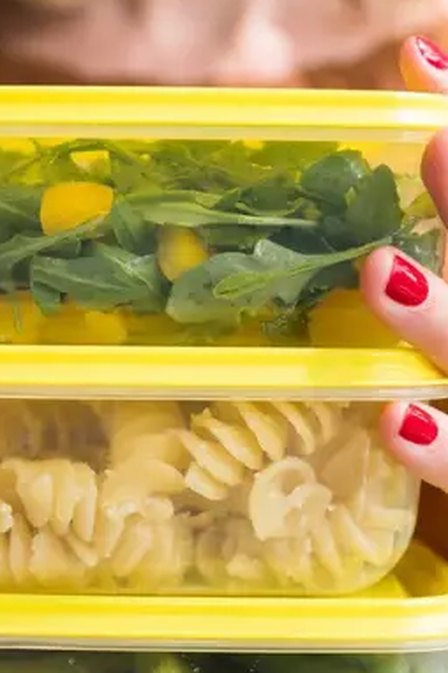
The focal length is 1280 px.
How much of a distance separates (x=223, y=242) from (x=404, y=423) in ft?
0.26

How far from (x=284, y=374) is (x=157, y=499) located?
0.06m

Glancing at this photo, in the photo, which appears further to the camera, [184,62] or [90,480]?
[184,62]

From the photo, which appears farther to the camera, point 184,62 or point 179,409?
point 184,62

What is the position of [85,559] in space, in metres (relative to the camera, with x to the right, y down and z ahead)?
(-0.04, 0.07, 0.40)

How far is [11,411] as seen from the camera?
16.0 inches

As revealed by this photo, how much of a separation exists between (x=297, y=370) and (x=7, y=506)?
0.32 feet

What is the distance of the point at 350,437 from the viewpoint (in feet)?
1.34

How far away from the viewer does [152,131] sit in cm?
39

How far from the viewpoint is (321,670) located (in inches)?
16.7

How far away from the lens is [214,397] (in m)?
0.40

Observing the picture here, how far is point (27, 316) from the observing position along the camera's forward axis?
0.40 meters

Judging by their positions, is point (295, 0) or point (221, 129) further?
point (295, 0)

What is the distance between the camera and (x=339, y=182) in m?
0.39

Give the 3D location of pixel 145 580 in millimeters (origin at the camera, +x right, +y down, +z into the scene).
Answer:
(-25, 79, 410)

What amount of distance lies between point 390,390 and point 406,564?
99 mm

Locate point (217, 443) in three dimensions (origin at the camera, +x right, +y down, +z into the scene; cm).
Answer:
(0, 3, 40)

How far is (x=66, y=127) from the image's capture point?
0.39m

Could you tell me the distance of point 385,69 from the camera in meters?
0.66

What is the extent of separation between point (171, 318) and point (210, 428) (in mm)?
37

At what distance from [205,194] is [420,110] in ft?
0.24
